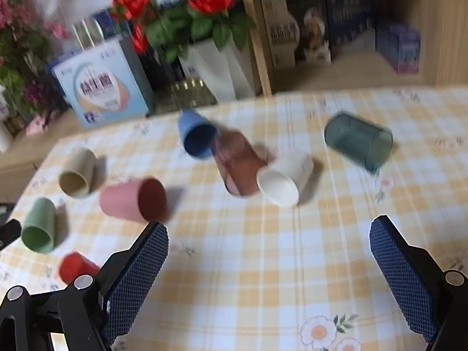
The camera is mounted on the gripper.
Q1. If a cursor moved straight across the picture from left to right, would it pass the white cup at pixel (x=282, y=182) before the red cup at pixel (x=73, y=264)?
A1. No.

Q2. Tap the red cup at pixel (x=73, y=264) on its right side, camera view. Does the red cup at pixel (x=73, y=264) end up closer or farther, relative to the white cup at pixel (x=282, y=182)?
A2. Farther.

